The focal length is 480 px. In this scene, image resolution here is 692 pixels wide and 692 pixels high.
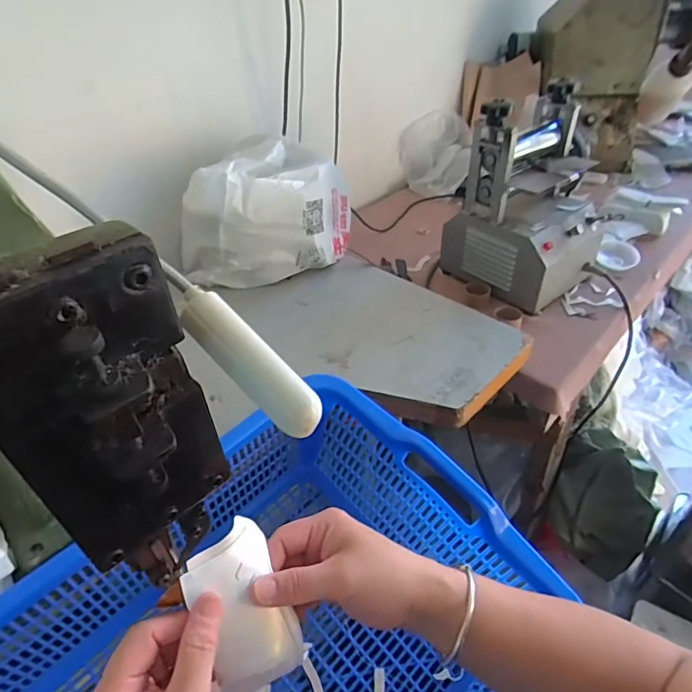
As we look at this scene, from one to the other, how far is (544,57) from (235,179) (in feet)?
3.083

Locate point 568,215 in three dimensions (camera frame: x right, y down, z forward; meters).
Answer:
(0.365, -0.214, 0.782)

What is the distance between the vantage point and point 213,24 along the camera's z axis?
0.690m

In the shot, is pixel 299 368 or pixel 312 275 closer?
pixel 299 368

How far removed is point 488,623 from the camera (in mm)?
331

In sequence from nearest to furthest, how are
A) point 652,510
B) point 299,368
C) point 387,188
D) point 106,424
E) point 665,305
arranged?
point 106,424, point 299,368, point 652,510, point 387,188, point 665,305

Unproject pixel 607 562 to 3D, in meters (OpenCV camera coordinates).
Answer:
(0.548, 0.455, 1.001)

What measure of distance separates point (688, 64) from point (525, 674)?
145.5 cm

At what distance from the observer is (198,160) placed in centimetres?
75.9

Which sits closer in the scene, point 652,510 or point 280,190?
point 280,190

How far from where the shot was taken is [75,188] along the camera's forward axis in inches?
26.66

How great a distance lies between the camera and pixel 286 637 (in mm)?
309

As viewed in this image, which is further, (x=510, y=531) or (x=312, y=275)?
(x=312, y=275)

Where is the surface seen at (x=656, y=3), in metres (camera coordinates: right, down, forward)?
(0.666, -0.735, 1.025)

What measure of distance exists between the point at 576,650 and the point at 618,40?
1.255 metres

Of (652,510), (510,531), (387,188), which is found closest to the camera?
(510,531)

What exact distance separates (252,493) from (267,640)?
0.323 m

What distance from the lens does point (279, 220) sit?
27.64 inches

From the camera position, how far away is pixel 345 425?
59.7 cm

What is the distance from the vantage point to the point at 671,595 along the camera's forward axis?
79.6 centimetres

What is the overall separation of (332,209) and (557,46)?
2.526 feet

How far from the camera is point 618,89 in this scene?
113.6cm

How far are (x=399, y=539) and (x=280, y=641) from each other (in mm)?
327
